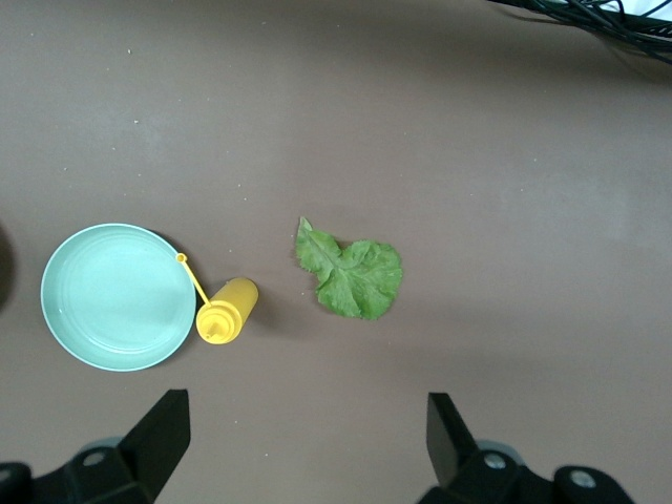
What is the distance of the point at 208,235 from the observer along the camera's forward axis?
0.552m

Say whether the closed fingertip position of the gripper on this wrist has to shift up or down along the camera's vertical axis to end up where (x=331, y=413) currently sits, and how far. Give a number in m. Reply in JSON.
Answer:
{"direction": "down", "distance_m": 0.173}

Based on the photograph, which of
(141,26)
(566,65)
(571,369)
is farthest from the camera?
(571,369)

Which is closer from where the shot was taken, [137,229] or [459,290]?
[137,229]

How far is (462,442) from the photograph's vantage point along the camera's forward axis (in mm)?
115

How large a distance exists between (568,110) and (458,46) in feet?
0.585

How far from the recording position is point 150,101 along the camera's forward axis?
1.735 feet

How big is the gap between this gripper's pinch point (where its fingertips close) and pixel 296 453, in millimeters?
494

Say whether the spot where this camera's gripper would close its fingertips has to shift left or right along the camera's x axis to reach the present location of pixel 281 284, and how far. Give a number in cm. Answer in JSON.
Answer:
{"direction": "left", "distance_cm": 6.8}

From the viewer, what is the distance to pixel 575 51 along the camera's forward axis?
0.550 meters

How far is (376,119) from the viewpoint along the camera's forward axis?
1.794ft

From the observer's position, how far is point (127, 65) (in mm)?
523

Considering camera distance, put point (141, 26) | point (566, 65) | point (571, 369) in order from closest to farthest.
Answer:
point (141, 26) → point (566, 65) → point (571, 369)

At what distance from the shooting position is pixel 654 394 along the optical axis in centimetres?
61.6

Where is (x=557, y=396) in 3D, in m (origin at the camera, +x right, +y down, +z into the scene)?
(0.329, 0.215, 0.608)

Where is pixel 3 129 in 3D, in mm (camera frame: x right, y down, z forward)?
(-435, -161, 523)

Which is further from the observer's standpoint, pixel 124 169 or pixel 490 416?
pixel 490 416

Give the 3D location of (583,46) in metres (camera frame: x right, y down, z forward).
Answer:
(0.334, -0.283, 0.550)

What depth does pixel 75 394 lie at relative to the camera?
1.862 feet

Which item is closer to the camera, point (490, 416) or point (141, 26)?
point (141, 26)

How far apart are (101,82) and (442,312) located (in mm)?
554

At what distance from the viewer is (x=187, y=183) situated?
54.3 cm

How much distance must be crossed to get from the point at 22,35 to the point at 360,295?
21.61 inches

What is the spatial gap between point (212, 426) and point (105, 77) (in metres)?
0.499

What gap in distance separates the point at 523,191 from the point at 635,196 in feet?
0.551

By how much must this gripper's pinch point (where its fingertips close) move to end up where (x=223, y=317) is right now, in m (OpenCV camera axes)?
(-0.106, 0.005, 0.248)

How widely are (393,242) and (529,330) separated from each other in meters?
0.243
